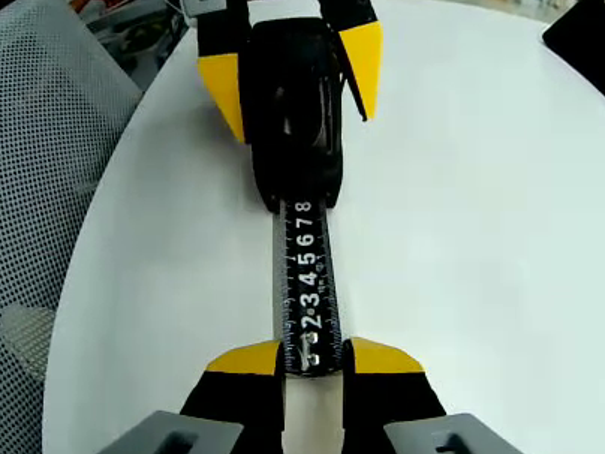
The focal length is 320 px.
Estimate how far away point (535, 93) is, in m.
0.255
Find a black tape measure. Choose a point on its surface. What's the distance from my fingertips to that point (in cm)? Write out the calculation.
Where the fingertips would meet: pixel (324, 329), depth ≈ 12.5 cm
Black tape measure: pixel (309, 301), depth ≈ 12.8 cm
Forward = object depth - fingertip depth = 12.8 - 12.5 = 0.3 cm
Right of the fingertips ≈ -0.6 cm
Down from the fingertips ≈ -1.2 cm
Total distance = sqrt(forward^2 + right^2 + down^2) = sqrt(0.3^2 + (-0.6)^2 + (-1.2)^2) = 1.4 cm
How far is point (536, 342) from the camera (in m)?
0.118
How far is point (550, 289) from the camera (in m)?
0.135
